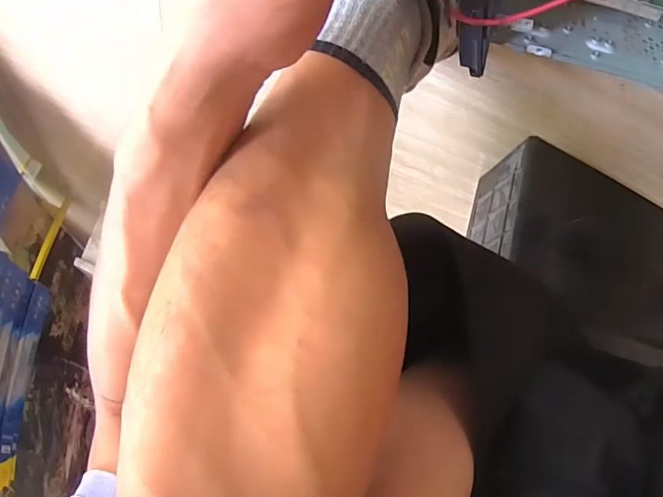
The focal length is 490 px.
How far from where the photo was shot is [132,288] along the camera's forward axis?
22.5 cm

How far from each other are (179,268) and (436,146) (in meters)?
0.405

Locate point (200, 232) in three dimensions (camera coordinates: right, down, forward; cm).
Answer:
(-5.0, -0.6, 17.8)

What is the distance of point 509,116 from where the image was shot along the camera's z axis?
442 millimetres

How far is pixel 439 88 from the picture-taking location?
44.0 cm

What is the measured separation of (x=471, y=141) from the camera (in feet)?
1.634

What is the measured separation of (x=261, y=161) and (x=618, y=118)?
34.9cm

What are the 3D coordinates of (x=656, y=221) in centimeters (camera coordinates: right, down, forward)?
(36.1, -3.0, 45.5)

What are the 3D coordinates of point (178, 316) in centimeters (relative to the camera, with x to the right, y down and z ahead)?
(-5.3, 2.2, 15.9)

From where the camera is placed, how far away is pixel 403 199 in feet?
2.180

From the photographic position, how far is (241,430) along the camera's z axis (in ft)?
0.481

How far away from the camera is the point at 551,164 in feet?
1.474

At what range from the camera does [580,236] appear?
0.436 m

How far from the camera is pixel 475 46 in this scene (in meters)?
0.238
